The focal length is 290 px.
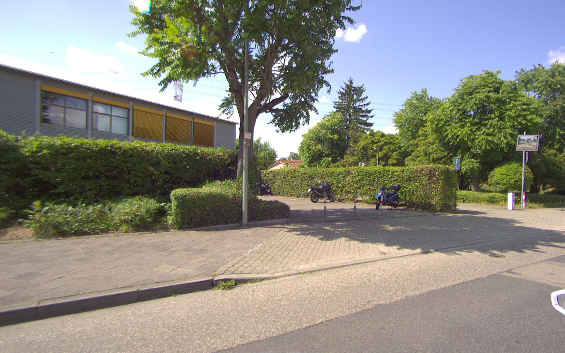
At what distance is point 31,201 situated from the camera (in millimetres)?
7880

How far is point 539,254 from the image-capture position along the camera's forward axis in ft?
20.1

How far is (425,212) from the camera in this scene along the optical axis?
12.5 metres

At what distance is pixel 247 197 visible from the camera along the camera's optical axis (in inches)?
353

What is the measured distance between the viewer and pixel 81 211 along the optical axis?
760 centimetres

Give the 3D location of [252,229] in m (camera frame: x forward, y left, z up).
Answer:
(7.82, 0.87, -1.32)

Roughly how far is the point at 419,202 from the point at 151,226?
12.5 meters

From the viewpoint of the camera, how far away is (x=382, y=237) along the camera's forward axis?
304 inches

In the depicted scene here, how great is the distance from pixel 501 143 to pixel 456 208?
26.5ft

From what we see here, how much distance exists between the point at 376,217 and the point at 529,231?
14.7ft

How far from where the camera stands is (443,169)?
45.1 ft

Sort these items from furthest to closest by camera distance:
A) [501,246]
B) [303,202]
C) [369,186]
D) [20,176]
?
1. [369,186]
2. [303,202]
3. [20,176]
4. [501,246]

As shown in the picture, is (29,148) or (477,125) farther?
(477,125)

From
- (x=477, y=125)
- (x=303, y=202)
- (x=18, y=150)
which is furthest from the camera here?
(x=477, y=125)

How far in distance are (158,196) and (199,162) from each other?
1.74m

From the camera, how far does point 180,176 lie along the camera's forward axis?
10084mm

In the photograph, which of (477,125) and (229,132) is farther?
(229,132)

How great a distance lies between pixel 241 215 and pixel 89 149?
5134 millimetres

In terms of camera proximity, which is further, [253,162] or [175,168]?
[253,162]

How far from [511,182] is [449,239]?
15051 mm

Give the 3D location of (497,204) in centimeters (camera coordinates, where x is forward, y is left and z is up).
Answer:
(1709, -1253, -146)

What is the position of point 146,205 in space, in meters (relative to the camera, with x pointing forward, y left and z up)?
(7.61, 3.63, -0.67)

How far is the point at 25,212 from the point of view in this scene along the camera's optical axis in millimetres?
6594
